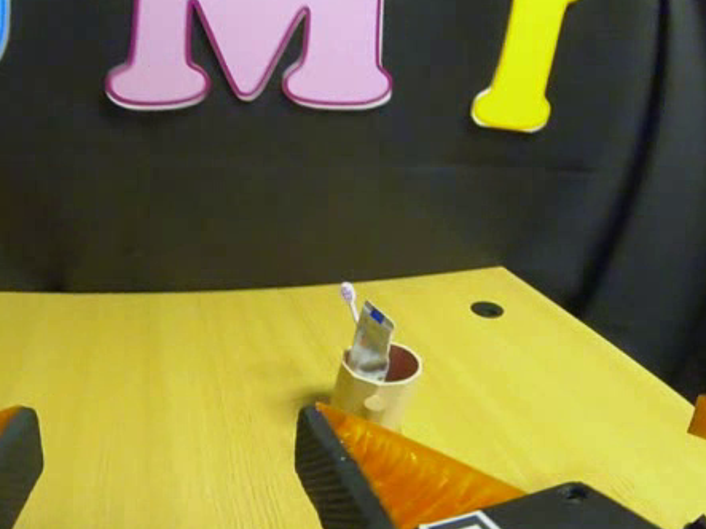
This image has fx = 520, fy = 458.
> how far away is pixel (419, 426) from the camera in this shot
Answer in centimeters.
53.2cm.
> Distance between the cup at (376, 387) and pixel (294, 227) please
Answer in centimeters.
The distance is about 31.9cm.
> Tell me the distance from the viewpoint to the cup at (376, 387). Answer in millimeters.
Depth: 452mm.
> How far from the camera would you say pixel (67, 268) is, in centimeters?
Pixel (67, 268) sits about 60.2cm away.
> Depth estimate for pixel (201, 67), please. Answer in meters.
The depth is 0.511m.
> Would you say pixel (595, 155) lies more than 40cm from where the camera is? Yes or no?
yes
